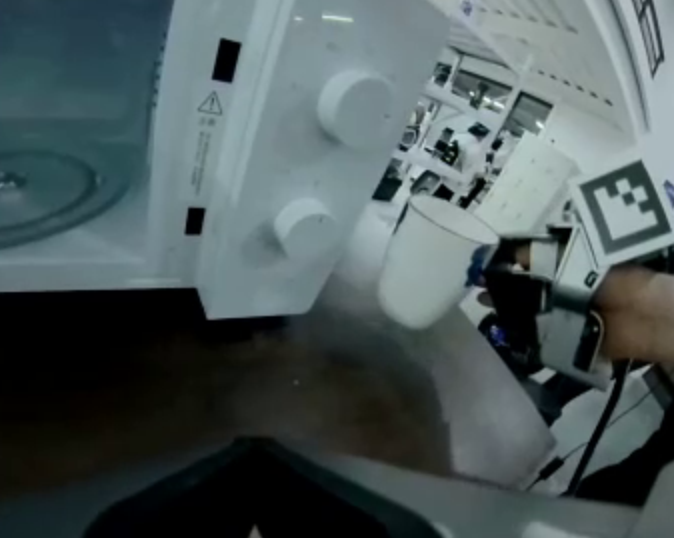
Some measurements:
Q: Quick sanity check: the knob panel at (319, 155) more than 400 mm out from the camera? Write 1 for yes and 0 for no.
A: 0
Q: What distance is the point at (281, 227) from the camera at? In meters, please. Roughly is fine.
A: roughly 0.18 m
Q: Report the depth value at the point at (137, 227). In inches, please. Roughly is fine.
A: roughly 8 in
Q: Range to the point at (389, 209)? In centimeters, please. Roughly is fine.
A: roughly 212 cm
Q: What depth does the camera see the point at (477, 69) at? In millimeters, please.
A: roughly 5162 mm
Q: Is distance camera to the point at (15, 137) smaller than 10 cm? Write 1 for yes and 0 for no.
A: 0
